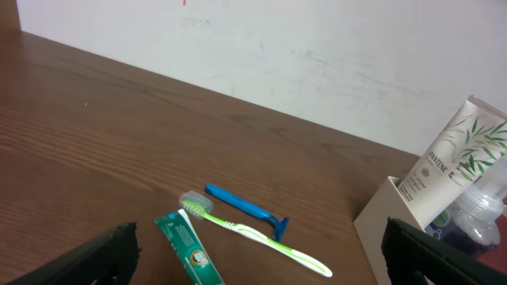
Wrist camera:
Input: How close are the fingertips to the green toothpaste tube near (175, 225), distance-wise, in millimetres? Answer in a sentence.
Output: The distance from the fingertips to the green toothpaste tube is 201 mm.
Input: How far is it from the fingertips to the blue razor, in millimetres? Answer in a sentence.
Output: Right now, the blue razor is 240 mm from the gripper tips.
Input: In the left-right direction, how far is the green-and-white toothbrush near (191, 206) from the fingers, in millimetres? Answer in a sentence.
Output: The lateral offset of the green-and-white toothbrush from the gripper fingertips is 73 mm left.
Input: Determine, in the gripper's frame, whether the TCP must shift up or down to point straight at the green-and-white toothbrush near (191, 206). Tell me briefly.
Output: It's down in the gripper's frame.
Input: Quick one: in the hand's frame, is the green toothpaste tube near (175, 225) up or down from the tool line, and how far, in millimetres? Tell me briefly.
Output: The gripper should go 124 mm down.
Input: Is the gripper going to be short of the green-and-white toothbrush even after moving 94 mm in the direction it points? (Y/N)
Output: Y.
